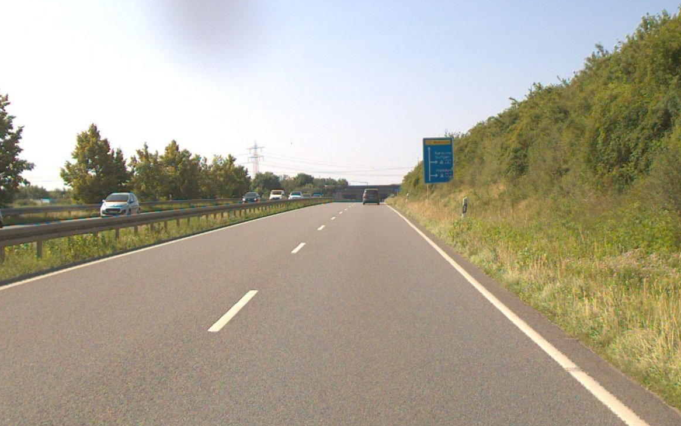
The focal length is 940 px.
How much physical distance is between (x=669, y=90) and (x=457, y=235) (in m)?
6.39

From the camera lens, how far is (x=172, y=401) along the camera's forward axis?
22.5 ft

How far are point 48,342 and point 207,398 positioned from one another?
3066 millimetres

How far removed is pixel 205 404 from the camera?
6673 millimetres

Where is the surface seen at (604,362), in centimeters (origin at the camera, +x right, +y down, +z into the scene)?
(238, 128, 843)

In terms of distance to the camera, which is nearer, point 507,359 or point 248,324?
point 507,359

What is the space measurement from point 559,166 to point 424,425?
30.1 m

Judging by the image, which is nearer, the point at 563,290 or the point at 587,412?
the point at 587,412

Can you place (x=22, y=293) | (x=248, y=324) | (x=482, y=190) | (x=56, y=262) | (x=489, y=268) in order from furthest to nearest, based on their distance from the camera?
1. (x=482, y=190)
2. (x=56, y=262)
3. (x=489, y=268)
4. (x=22, y=293)
5. (x=248, y=324)

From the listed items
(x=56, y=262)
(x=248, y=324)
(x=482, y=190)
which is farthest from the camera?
(x=482, y=190)

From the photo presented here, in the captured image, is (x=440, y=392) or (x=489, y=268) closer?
(x=440, y=392)

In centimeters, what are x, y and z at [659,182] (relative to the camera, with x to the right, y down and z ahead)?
(690, -64, 2009)

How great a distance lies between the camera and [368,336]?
32.1 ft

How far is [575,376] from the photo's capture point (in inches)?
305

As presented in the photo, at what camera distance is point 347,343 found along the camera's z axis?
30.9 ft

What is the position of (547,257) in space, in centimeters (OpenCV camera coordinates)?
(348, 72, 1577)

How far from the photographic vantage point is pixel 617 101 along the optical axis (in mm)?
23373

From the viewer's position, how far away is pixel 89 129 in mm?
77850

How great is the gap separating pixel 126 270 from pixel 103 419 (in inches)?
445

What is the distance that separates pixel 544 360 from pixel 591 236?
13478mm

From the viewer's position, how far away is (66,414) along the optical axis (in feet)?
20.9

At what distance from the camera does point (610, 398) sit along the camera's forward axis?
6.95 meters

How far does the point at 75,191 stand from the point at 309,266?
202ft
